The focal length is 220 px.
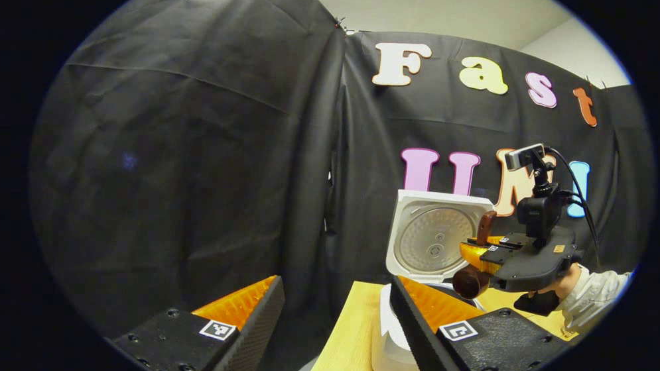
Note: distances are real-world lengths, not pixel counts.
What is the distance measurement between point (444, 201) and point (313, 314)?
2.783 feet

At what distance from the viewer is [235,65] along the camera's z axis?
355mm

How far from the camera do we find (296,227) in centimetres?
72.4

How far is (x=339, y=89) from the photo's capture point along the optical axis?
85.0 cm

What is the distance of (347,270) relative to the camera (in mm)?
859

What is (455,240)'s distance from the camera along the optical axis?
1.426 feet

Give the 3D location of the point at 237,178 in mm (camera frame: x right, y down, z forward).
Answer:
(-207, -18, 443)

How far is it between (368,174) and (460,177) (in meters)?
0.39

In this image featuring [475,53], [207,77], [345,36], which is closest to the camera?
[207,77]

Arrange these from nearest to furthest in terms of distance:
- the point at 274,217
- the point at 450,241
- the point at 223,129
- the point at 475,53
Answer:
1. the point at 223,129
2. the point at 450,241
3. the point at 274,217
4. the point at 475,53

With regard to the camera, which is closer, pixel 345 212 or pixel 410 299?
pixel 410 299

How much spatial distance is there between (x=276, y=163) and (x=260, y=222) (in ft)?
0.60

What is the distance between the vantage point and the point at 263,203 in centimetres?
53.1

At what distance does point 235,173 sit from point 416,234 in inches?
17.39

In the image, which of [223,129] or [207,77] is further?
[223,129]

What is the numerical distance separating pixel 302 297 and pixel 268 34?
102.8 cm

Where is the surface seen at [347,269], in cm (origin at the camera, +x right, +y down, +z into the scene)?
(7.5, 41.6, 85.8)

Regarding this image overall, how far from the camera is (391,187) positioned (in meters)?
0.84

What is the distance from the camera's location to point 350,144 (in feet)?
2.75

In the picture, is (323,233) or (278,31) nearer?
(278,31)

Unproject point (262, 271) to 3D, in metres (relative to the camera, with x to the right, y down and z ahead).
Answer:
(-0.195, 0.278, 0.537)

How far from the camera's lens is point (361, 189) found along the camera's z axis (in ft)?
2.81

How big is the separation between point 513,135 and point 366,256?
0.87m
